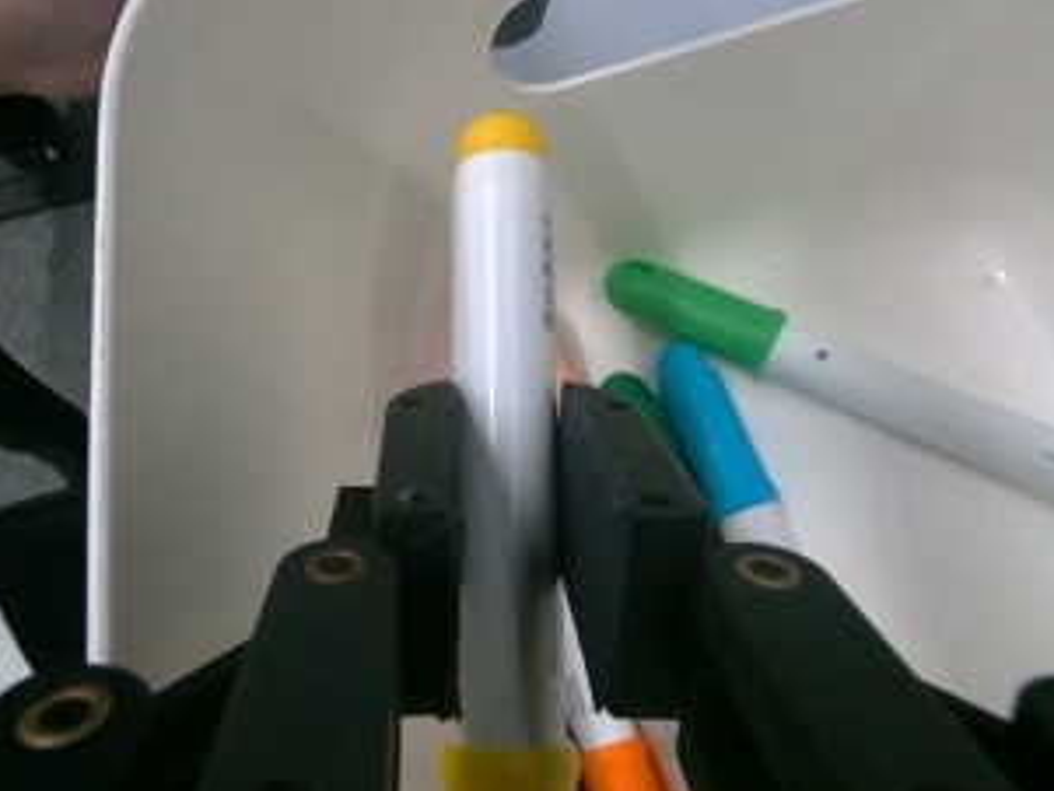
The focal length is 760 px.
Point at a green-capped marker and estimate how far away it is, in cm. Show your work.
Position in the image: (898, 397)
Opposite edges: (878, 425), (900, 369)
Size in pixels = sqrt((900 - 878)^2 + (425 - 369)^2) = 60 px
Actual size ≈ 1.4 cm
Depth = focal length * actual size / size in pixels = 760 * 1.4 / 60 = 17.7 cm
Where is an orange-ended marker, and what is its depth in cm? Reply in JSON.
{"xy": [628, 771], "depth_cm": 16.6}
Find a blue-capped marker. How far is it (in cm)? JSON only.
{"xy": [719, 449], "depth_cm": 18.4}
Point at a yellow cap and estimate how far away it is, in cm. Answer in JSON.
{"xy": [502, 138], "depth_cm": 11.4}
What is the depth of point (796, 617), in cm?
6.1
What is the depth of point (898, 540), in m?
0.18
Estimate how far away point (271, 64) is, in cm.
11.9
